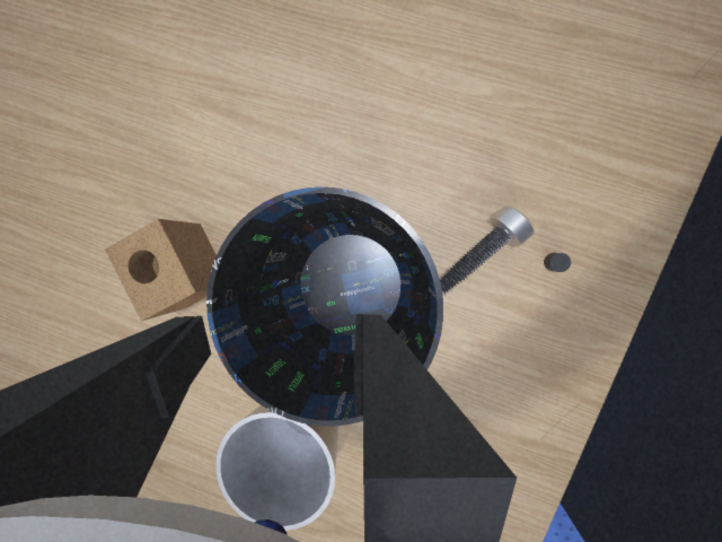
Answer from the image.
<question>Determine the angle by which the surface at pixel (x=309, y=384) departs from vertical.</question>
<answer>4°</answer>
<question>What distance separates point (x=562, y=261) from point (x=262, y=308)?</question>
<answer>0.229 meters</answer>
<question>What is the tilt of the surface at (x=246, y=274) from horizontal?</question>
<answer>86°</answer>
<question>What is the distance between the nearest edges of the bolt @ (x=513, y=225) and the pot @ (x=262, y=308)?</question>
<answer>0.016 meters</answer>
